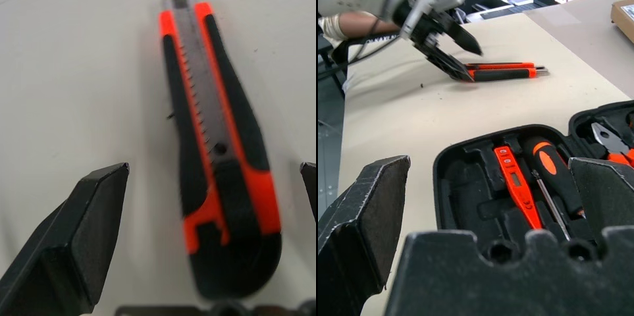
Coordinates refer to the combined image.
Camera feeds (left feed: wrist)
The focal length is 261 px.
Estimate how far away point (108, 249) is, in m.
0.079
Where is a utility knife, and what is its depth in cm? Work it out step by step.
Location: (218, 165)
Edge pixels: (179, 151), (263, 141)
Apparent span = sqrt((263 - 179)^2 + (151 - 141)^2) = 85 px
Physical span: about 3.2 cm
Distance from the camera = focal length * physical span / apparent span = 261 * 3.2 / 85 = 9.8 cm
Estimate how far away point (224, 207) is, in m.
0.089
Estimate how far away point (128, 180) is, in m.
0.113
